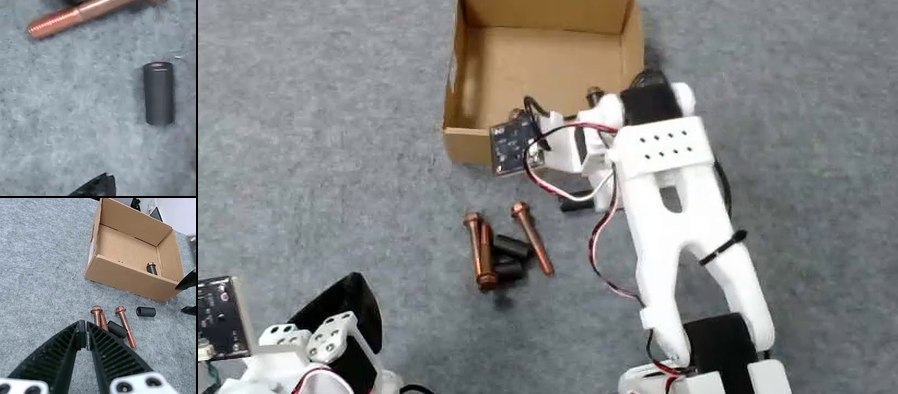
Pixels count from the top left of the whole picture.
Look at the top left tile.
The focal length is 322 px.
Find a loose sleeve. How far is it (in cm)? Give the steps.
Pixel: (159, 93)
Edges: (157, 61), (162, 126)
Size in the image = √((162 - 157)² + (126 - 61)²) = 65 px
True size ≈ 3.8 cm
Distance = focal length × true size / size in the image = 322 × 3.8 / 65 = 18.8 cm
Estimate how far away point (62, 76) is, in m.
0.189
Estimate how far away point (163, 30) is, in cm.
18.3
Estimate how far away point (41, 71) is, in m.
0.186
